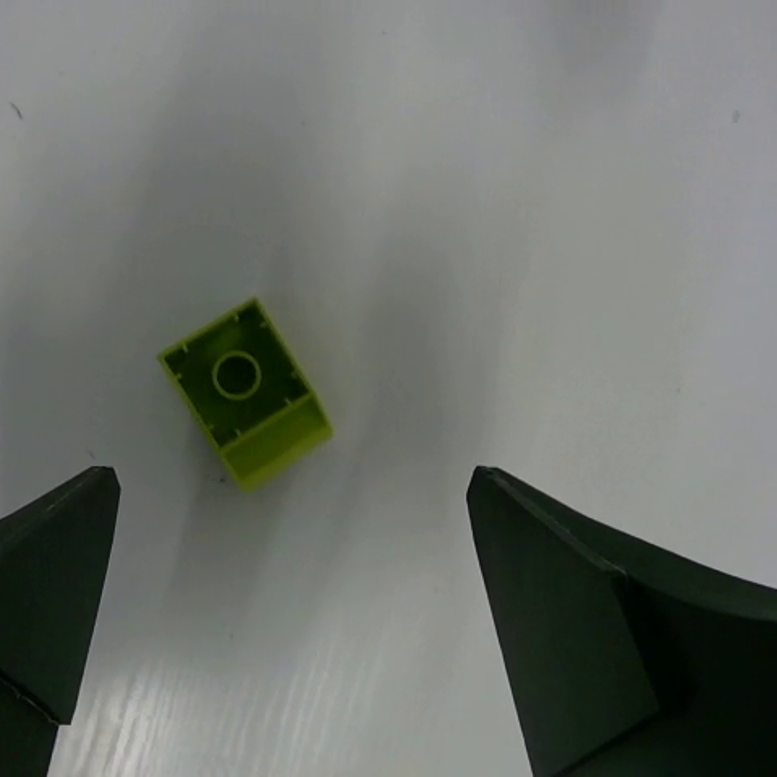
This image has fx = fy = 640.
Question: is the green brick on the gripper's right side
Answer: nope

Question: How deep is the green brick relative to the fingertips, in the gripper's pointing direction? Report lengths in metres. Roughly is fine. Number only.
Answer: 0.04

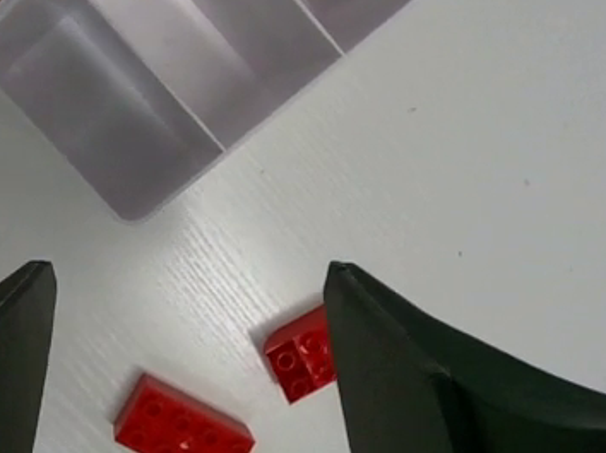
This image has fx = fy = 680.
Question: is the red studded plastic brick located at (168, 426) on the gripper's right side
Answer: nope

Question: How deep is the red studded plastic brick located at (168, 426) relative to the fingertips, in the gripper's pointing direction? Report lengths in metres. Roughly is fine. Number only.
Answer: 0.04

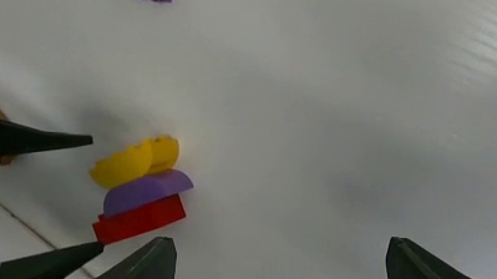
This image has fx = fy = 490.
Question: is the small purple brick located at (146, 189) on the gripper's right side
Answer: nope

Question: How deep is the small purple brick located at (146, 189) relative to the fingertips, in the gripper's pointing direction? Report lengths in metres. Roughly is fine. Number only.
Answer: 0.14

